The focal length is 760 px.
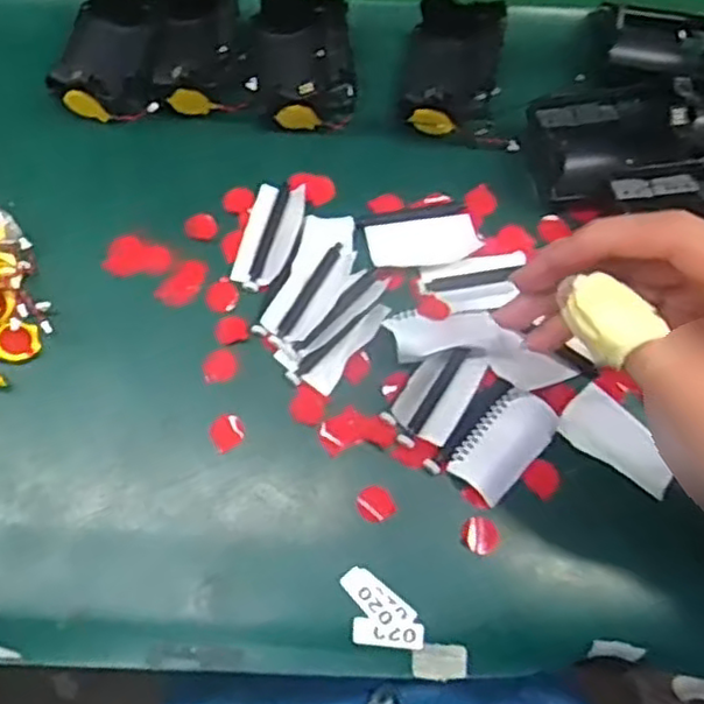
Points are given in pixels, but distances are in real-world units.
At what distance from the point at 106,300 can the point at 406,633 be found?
0.210 m

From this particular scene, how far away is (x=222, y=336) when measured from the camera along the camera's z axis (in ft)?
1.223

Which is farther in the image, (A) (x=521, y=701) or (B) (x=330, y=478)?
(A) (x=521, y=701)

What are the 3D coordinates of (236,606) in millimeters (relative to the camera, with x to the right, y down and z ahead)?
(-53, 112, 343)

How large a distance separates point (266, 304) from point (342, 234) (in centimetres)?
5.5

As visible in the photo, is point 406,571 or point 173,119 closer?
point 406,571

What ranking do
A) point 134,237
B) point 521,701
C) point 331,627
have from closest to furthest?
point 331,627 → point 134,237 → point 521,701

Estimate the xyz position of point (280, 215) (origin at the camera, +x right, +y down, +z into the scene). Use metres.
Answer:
(-0.039, -0.073, 0.394)

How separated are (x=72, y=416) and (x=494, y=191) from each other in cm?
24.9

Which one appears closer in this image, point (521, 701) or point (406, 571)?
point (406, 571)

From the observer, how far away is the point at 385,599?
1.143 feet

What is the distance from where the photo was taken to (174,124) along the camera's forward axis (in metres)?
0.407

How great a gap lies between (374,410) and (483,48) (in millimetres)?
206

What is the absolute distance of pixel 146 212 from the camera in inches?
15.34

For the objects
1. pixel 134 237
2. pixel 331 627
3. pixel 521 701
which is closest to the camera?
pixel 331 627

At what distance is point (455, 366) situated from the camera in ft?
1.244

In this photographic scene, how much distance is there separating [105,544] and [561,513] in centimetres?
20.9

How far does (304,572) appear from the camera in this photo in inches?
13.77

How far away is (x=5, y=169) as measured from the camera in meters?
0.388

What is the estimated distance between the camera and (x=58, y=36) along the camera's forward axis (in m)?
0.408

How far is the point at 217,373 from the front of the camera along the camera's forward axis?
0.368 m

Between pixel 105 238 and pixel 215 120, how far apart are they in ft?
0.299

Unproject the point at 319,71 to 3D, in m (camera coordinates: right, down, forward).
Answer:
(-0.019, -0.154, 0.409)
